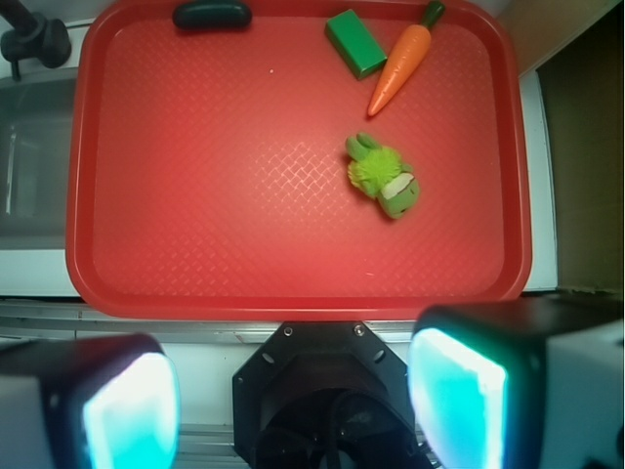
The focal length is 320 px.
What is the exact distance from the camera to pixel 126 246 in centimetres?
28.1

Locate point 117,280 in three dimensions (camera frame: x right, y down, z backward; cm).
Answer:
(-15.8, 3.7, -27.9)

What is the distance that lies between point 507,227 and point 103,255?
369 millimetres

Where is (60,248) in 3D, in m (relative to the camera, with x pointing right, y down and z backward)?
(-0.216, 0.009, -0.282)

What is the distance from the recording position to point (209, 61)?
11.55 inches

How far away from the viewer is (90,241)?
27.8cm

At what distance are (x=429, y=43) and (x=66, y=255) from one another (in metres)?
0.376

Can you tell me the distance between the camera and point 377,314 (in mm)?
271

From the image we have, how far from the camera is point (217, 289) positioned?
281 mm

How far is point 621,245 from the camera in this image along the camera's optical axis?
233mm

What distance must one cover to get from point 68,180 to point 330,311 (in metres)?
0.255

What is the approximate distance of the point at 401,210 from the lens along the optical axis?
0.268 metres

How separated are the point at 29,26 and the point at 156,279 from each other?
256 millimetres

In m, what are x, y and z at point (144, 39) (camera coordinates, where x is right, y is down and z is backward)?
(-0.146, -0.191, -0.293)

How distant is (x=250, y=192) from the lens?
11.30 inches

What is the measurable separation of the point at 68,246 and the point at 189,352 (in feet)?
0.456

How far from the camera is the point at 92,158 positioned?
0.283 m

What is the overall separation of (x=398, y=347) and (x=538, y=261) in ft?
0.527
